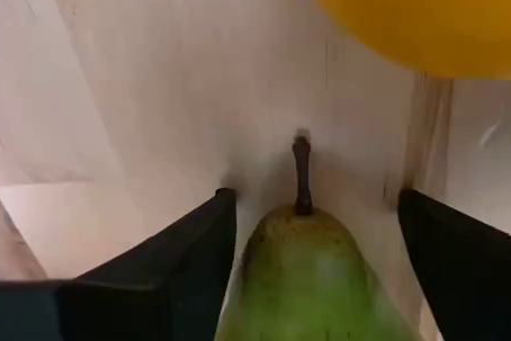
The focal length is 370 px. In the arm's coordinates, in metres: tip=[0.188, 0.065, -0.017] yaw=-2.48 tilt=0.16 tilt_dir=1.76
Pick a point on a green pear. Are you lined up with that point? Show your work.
Green pear: pixel (304, 274)
Going straight down, the gripper lands at: (324, 203)
Gap right in the image ≈ -0.006 m
Gap up in the image ≈ -0.006 m
Image right, in the arm's axes = (cos(yaw), sin(yaw)) = (cos(-2.48), sin(-2.48)) = (-0.789, -0.614)
Image up, in the arm's axes = (-sin(yaw), cos(yaw)) = (0.614, -0.789)
Move = gap right × image right + gap up × image up = -0.006 × (-0.789, -0.614) + (-0.006) × (0.614, -0.789) = (0.001, 0.008) m
Goal = tip + move = (0.188, 0.065) + (0.001, 0.008) = (0.189, 0.073) m
Distance to move = √(0.001² + 0.008²) = 0.008 m
Lined up (within 0.02 m)? 0.008 < 0.02, so yes
